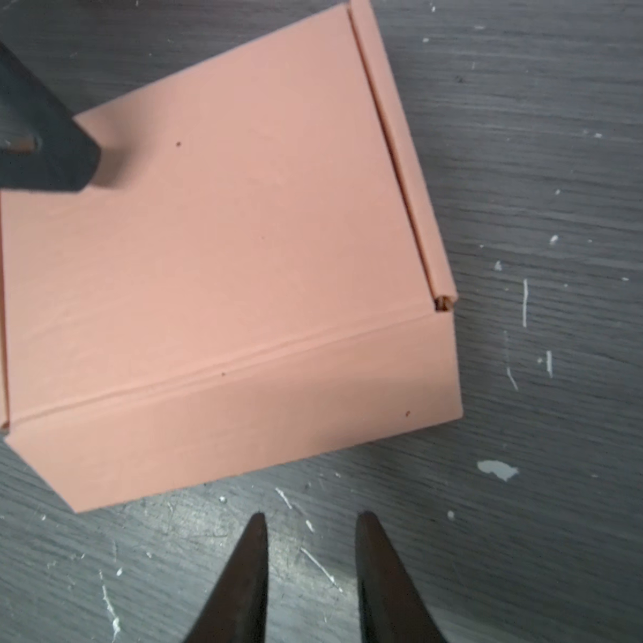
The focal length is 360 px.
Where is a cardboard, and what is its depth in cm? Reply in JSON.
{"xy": [221, 300], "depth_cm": 10.6}
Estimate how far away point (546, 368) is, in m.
0.128
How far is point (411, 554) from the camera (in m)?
0.129
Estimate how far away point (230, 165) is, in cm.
11.5
